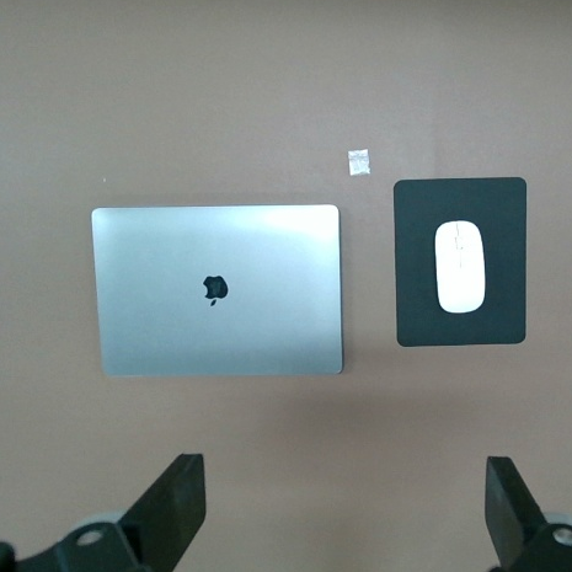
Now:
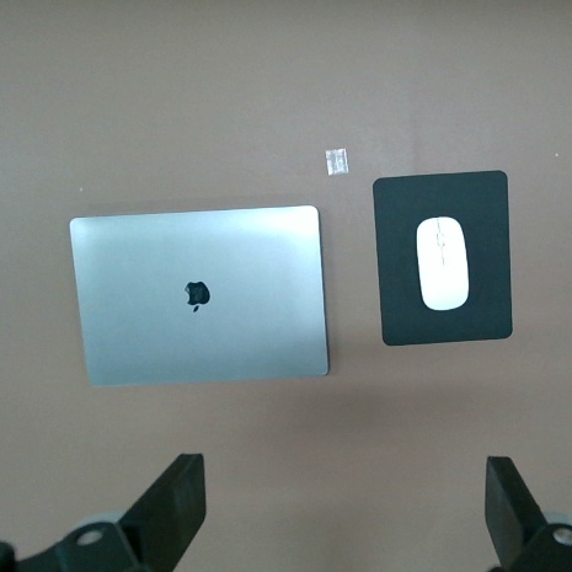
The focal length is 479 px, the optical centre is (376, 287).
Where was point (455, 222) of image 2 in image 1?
[474, 226]
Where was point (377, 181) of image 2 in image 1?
[397, 183]
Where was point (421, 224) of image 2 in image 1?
[440, 227]
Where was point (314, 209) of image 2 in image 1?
[334, 208]
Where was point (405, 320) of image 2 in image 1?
[420, 321]
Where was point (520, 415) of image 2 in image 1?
[530, 419]
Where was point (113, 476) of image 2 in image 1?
[124, 466]
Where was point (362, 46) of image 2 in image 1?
[388, 49]
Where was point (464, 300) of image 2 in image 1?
[479, 304]
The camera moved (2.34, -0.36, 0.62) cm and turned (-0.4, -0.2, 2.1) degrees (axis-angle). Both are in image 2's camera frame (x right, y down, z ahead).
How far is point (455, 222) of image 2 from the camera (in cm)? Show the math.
Same point in image 1: (474, 226)
Lens distortion: small
Without the rotation = (474, 226) rotated by (0.4, 0.2, -2.1) degrees = (473, 219)
Parallax in x = 473 − 455 = 18 px
Pixels from centre = 473 − 376 = 97 px
Depth = (focal length × move right − pixels from centre × move ahead) ÷ parallax = (479 × 2.34 − 97 × 0.62) ÷ 18 = (1120.86 − 60.14) ÷ 18 = 1060.72 ÷ 18 = 58.9 cm
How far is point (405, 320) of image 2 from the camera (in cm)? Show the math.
Same point in image 1: (420, 321)
Lens distortion: small
Without the rotation = (420, 321) rotated by (0.4, 0.2, -2.1) degrees = (423, 316)
Parallax in x = 423 − 405 = 18 px
Pixels from centre = 423 − 376 = 47 px
Depth = (focal length × move right − pixels from centre × move ahead) ÷ parallax = (479 × 2.34 − 47 × 0.62) ÷ 18 = (1120.86 − 29.14) ÷ 18 = 1091.72 ÷ 18 = 60.7 cm
